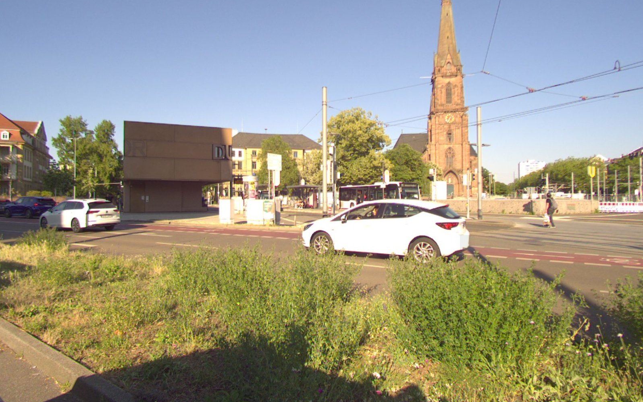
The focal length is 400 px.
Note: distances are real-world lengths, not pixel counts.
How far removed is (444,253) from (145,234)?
12597 mm

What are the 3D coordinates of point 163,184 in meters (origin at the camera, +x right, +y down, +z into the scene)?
(-14.75, -1.50, 36.67)

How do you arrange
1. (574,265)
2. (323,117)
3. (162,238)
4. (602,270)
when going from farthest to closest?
(323,117)
(162,238)
(574,265)
(602,270)

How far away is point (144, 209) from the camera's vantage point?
1417 inches

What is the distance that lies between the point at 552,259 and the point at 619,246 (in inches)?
199

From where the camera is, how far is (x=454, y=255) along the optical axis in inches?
344

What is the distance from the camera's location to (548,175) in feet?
109

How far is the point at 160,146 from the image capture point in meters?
33.3

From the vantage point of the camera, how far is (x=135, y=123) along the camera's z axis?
32.3m

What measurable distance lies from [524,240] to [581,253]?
136 inches

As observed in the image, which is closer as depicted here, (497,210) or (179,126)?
(179,126)

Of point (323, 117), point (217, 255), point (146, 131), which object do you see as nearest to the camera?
point (217, 255)

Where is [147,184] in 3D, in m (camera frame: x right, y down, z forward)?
(-16.05, -1.47, 36.06)

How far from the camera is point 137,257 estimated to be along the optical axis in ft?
34.1

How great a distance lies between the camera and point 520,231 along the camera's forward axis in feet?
64.0

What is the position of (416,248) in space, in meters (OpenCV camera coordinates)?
(2.09, 1.01, 9.12)

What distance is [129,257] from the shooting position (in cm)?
1033

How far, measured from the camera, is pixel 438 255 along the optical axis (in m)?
8.94

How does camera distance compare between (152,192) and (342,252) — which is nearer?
(342,252)

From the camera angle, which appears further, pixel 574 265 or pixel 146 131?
pixel 146 131

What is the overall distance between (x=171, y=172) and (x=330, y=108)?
18.2 m

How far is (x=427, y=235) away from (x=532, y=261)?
2.89 metres

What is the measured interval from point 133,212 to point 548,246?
3309 centimetres
